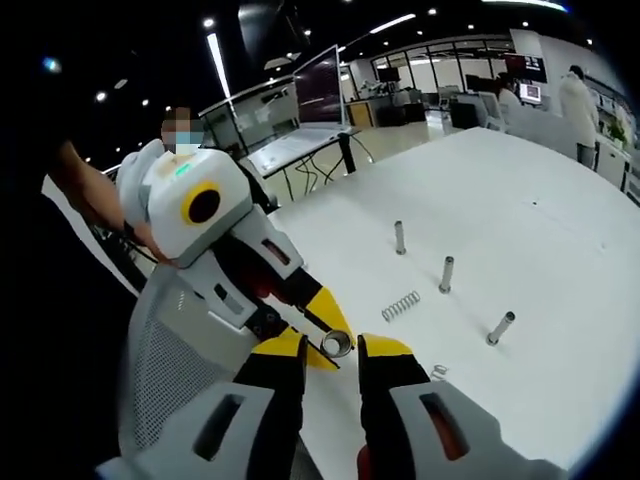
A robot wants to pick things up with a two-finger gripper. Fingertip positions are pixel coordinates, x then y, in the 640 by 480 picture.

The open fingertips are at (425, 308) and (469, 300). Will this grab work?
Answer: No

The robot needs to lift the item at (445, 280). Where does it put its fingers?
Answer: [[429, 280], [464, 272]]

